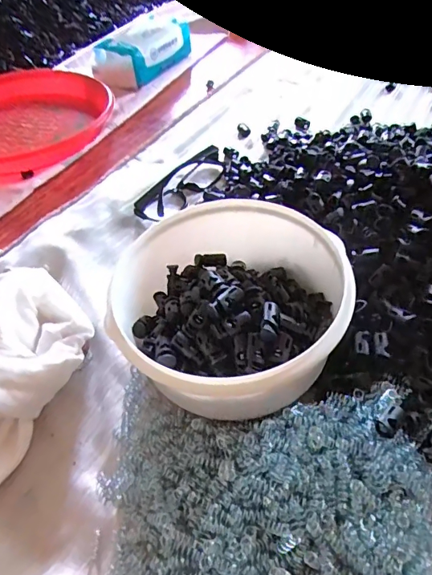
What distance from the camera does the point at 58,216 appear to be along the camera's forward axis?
0.49 meters

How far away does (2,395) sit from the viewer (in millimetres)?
292

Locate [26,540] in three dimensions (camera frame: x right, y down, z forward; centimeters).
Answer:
(-11.8, 15.9, 27.6)

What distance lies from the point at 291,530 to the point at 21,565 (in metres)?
0.16

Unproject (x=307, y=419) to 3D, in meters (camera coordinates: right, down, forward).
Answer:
(0.060, 0.088, 0.296)

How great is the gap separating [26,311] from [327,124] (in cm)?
45.5

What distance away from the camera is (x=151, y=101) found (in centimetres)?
69.6

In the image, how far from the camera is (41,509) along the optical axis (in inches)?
11.45

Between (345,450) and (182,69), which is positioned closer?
(345,450)

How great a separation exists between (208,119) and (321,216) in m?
0.31

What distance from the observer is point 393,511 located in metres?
0.26

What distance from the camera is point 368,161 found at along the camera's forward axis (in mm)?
399

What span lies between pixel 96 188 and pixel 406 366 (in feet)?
1.26

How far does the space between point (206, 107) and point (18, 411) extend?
50.1 centimetres

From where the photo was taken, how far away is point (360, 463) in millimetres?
272

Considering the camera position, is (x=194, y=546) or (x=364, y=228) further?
(x=364, y=228)

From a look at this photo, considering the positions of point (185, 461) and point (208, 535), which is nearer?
point (208, 535)

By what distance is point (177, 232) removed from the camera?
0.36 meters

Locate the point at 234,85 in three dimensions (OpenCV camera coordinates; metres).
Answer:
(0.028, -0.307, 0.687)

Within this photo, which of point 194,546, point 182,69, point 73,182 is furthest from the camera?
point 182,69

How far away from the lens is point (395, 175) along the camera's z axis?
0.38 metres

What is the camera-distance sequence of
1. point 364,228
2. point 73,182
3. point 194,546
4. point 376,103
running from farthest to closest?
point 376,103
point 73,182
point 364,228
point 194,546

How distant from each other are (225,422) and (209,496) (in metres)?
0.05
